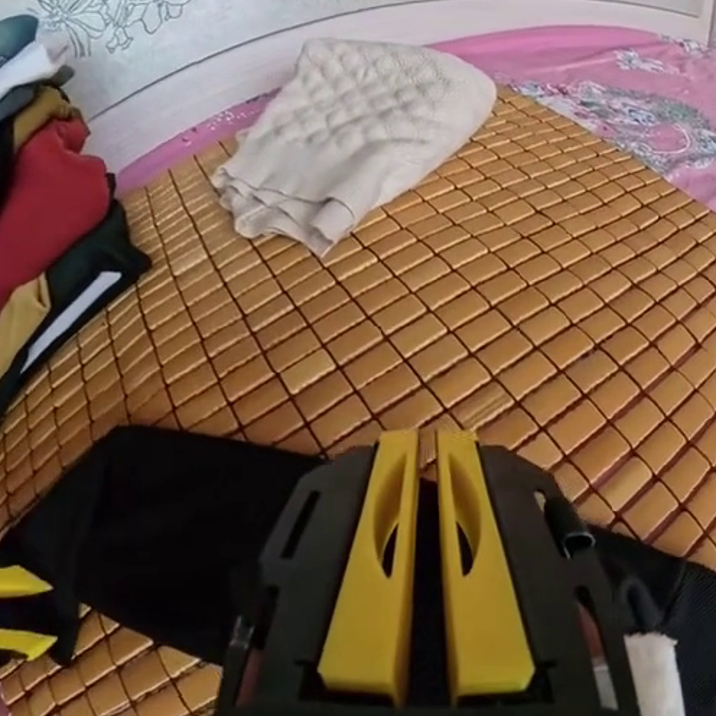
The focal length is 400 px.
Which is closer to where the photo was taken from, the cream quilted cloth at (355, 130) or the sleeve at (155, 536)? The sleeve is the nearer one.
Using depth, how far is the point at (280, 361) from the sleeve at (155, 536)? Just about 17.1 cm.
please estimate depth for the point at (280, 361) Maybe 34.2 cm.
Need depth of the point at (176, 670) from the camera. Maybe 21.6 cm.
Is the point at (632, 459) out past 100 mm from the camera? Yes.
